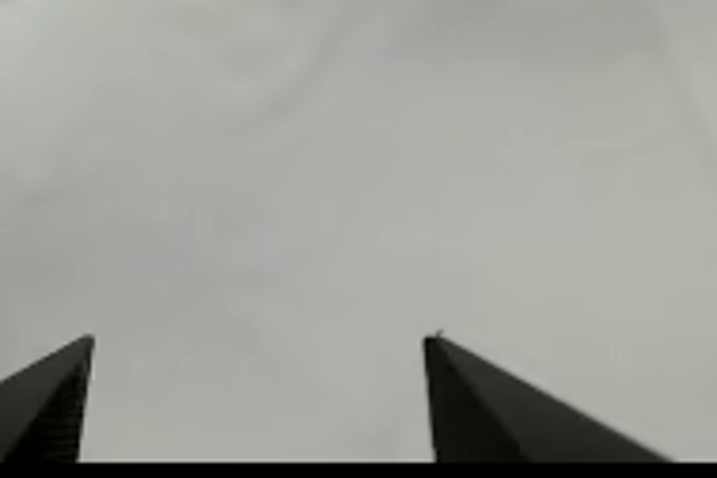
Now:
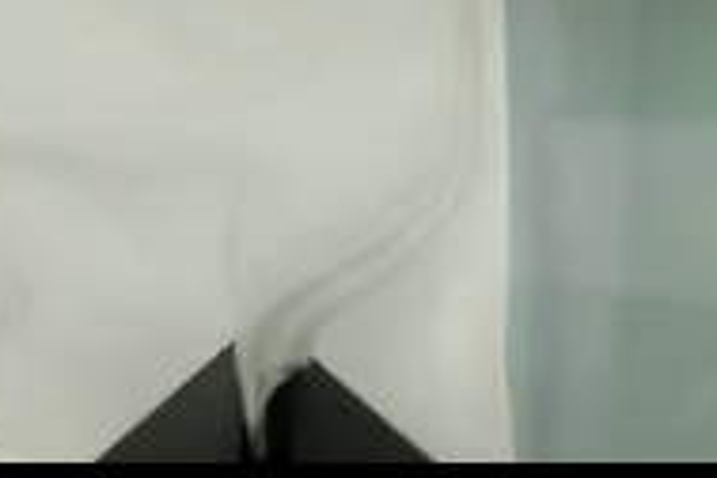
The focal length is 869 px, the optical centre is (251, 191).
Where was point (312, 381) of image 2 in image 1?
on the gripper
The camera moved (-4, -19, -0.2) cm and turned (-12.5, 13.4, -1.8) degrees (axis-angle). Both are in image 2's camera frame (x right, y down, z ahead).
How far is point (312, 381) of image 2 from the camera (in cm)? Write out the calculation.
In image 1: it moves with the camera, so can't triangulate
Estimated depth ~ 16.6 cm
